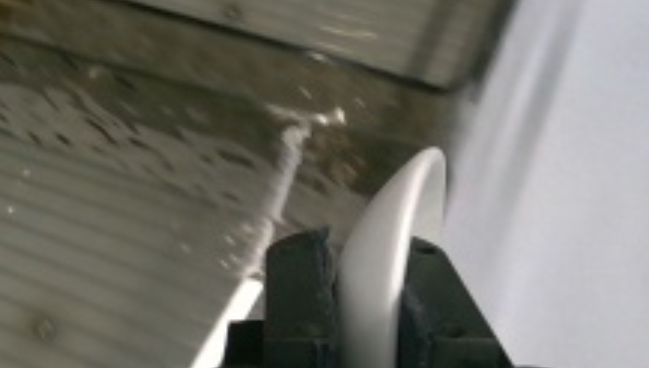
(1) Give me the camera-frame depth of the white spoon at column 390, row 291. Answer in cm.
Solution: The camera is 9.2cm from the white spoon at column 390, row 291.
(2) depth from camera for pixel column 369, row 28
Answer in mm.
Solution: 326mm, roughly.
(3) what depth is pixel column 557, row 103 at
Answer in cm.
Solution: That's 29.7cm.
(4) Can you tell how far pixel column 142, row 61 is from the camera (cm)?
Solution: About 23.5cm.
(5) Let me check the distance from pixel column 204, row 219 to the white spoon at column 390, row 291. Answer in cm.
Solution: 18.8cm
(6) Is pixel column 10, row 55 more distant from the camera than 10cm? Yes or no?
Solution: Yes.
